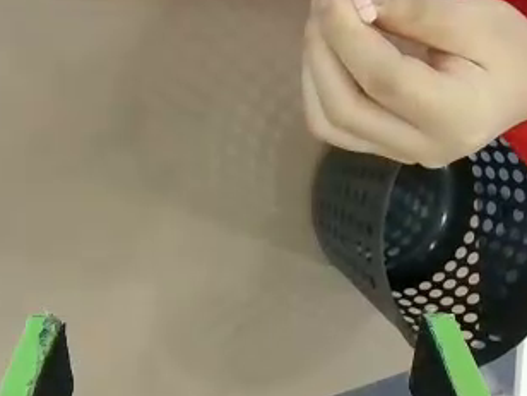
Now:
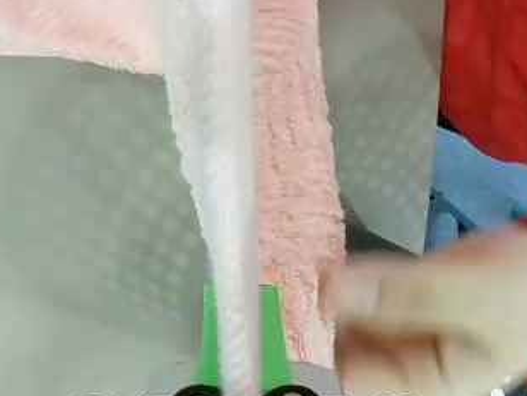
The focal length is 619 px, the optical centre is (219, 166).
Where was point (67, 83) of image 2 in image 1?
[168, 1]
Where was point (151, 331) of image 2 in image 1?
[254, 219]
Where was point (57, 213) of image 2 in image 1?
[167, 111]
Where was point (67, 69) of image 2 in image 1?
out of view
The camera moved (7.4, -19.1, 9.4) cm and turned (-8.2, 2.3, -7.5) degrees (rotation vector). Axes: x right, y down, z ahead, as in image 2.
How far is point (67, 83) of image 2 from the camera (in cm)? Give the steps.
Match in image 1: (168, 1)
Lens distortion: small
Corrected for the turn = (168, 1) rotated by (8.2, -2.3, 7.5) degrees = (169, -106)
Shift in y = -106 - 83 = -189 px
Pixels from centre = -106 - 166 = -272 px
Depth = (focal length · move down - pixels from centre · move ahead) / shift = (619 · (-19.1) - (-272) · 9.4) / (-189) = (-11822.9 - (-2556.8)) / (-189) = -9266.1 / (-189) = 49.0 cm
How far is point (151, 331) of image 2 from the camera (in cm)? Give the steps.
Match in image 1: (254, 219)
Lens distortion: small
Corrected for the turn = (254, 219) rotated by (8.2, -2.3, 7.5) degrees = (228, 133)
Shift in y = 133 - 331 = -198 px
Pixels from centre = 133 - 166 = -33 px
Depth = (focal length · move down - pixels from centre · move ahead) / shift = (619 · (-19.1) - (-33) · 9.4) / (-198) = (-11822.9 - (-310.2)) / (-198) = -11512.7 / (-198) = 58.1 cm
